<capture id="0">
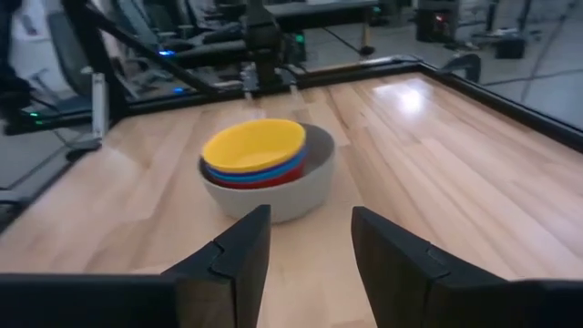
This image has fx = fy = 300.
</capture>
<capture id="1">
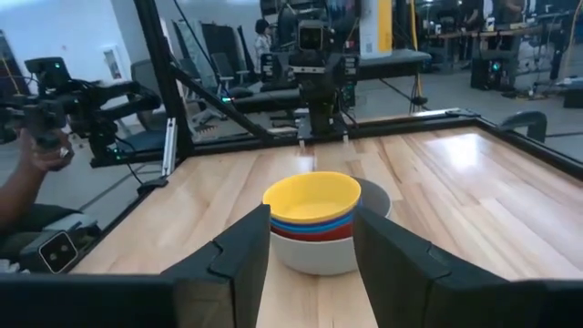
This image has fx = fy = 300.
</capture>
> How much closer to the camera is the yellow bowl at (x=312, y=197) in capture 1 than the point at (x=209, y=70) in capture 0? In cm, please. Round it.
71 cm
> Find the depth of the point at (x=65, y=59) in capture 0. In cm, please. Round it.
about 192 cm
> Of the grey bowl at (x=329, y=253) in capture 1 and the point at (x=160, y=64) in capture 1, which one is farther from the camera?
the point at (x=160, y=64) in capture 1
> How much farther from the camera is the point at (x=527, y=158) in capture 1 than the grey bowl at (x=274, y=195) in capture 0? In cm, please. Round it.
25 cm
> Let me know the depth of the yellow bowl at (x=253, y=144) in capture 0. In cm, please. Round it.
about 38 cm
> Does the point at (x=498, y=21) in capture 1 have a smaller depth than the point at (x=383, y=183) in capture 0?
no
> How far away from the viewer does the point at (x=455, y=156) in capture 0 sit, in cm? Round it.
about 39 cm
